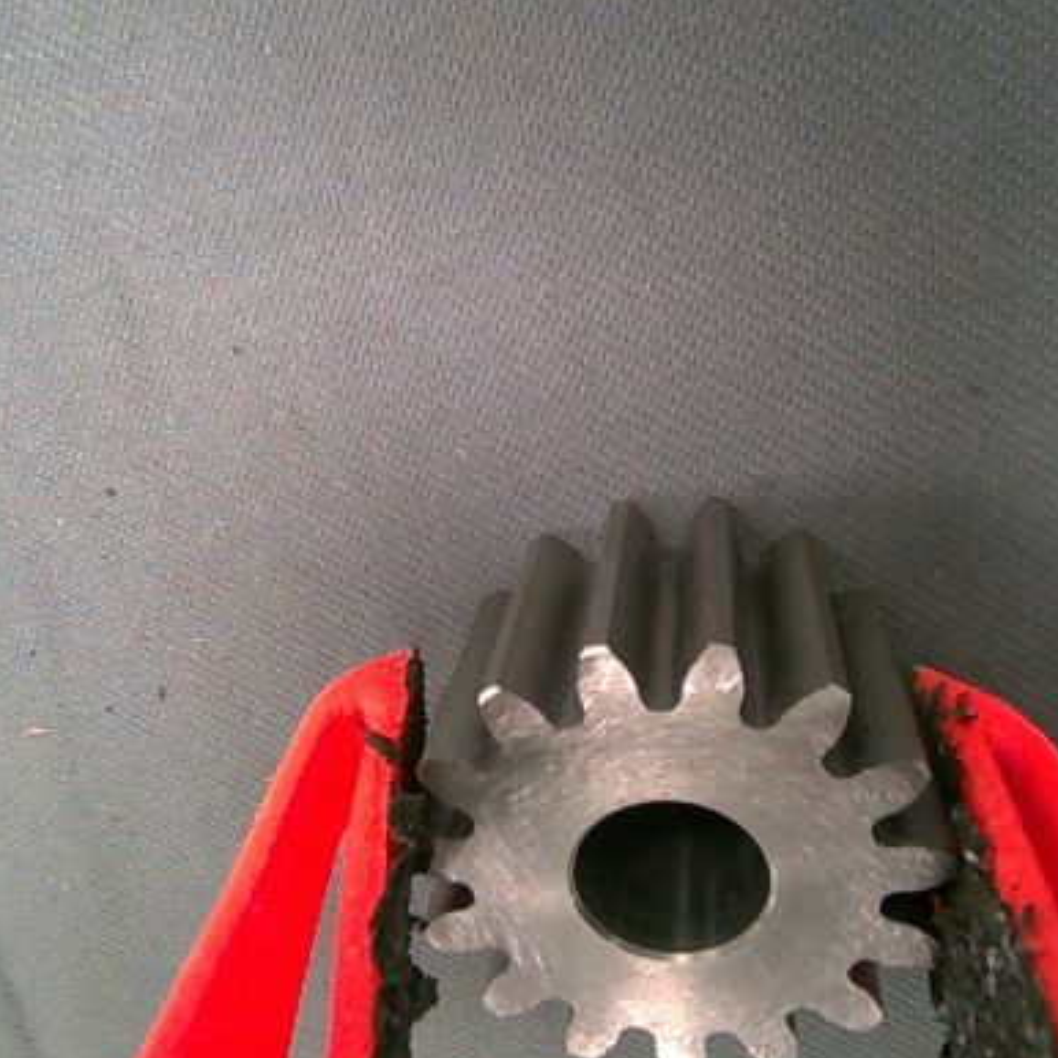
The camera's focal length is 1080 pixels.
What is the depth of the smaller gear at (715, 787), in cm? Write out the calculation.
Physical size: about 3.5 cm
Edge pixels: (444, 801), (928, 777)
Size in the image = sqrt((928 - 444)^2 + (801 - 777)^2) = 485 px
Distance = focal length * physical size / size in the image = 1080 * 3.5 / 485 = 7.8 cm
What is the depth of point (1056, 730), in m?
0.10
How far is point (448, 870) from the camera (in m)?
0.08
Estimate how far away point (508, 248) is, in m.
0.09
